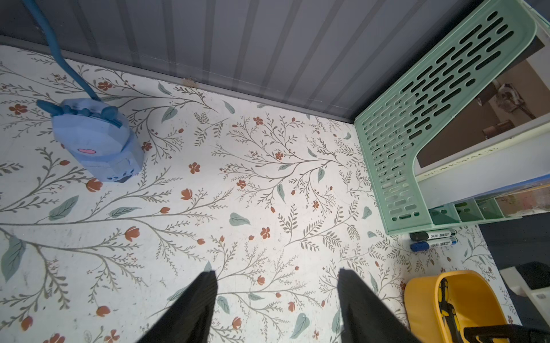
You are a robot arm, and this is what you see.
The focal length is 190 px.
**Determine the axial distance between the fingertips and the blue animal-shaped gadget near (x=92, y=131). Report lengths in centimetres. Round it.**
11

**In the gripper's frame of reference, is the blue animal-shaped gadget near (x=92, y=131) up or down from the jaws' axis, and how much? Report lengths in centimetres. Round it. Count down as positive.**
-4

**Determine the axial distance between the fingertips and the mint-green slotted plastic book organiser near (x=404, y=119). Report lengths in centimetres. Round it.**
29

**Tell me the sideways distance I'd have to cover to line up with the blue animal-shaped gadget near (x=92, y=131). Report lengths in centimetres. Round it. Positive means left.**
16

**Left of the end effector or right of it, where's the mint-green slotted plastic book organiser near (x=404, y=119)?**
right

